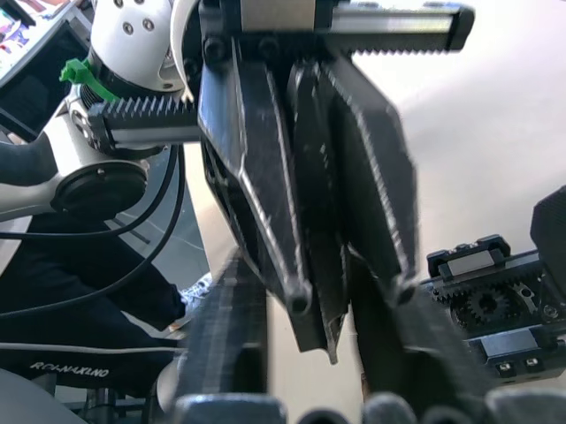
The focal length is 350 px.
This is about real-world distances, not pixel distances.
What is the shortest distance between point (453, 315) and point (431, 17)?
0.420 ft

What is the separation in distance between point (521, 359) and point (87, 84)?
0.832ft

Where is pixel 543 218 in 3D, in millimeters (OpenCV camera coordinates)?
(92, 2, 122)

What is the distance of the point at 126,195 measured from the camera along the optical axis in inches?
9.84

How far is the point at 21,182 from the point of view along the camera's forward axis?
0.723 ft

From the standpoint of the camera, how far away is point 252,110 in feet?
0.221

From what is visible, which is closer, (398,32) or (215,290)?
(215,290)

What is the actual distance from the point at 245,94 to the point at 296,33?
0.023m

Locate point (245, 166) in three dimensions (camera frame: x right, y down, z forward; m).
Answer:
(-0.007, -0.008, 0.061)

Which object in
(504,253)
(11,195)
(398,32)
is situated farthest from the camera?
(11,195)

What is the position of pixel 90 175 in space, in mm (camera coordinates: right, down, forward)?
(-127, -24, 226)

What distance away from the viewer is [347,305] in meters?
0.075

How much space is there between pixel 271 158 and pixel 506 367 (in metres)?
0.152

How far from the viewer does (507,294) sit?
151 millimetres

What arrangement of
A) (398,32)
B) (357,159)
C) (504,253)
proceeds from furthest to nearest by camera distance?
(504,253)
(398,32)
(357,159)

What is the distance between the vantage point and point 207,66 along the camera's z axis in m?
0.080

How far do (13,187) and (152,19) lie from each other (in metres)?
0.146

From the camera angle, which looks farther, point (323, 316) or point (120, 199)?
point (120, 199)

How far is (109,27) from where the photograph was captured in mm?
163

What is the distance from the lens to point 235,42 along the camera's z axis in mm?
79

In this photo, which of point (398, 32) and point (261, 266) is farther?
point (398, 32)

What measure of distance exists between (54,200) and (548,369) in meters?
0.291

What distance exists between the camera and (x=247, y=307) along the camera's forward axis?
6.2cm
